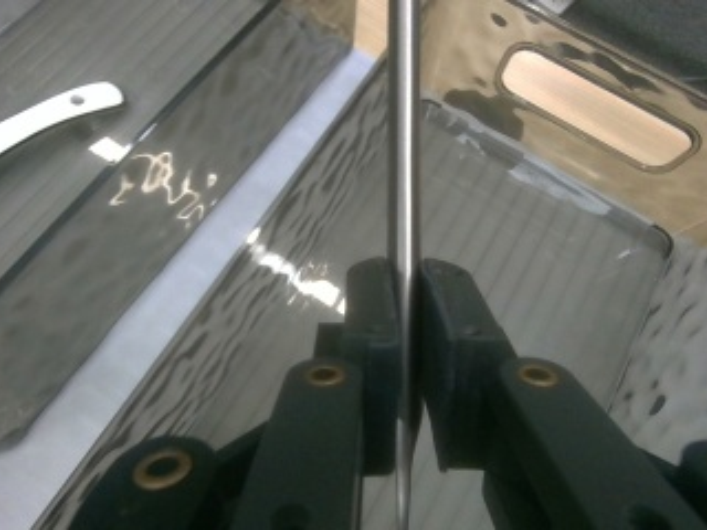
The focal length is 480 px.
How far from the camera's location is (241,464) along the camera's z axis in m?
0.065

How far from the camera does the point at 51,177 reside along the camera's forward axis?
8.88 inches

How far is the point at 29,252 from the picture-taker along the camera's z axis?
14.1 centimetres

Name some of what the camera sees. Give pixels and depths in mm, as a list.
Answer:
- thin metal rod (403,133): 92 mm

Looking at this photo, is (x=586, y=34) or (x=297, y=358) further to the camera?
(x=297, y=358)

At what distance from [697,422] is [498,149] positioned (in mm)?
147

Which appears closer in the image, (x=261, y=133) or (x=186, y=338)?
(x=186, y=338)

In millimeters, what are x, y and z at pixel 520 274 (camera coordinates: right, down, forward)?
(79, 5, 225)

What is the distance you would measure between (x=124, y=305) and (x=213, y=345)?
0.216 ft

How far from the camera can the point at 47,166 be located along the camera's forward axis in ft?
0.744

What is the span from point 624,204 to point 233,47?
192 mm

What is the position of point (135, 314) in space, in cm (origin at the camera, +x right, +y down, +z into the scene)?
(-9.5, 2.2, 21.1)

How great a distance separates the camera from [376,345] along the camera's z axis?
0.247 ft

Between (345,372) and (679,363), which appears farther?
(679,363)

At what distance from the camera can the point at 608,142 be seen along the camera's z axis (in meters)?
0.208

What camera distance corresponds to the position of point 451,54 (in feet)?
0.710

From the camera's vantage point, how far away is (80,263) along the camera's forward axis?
16.2 centimetres
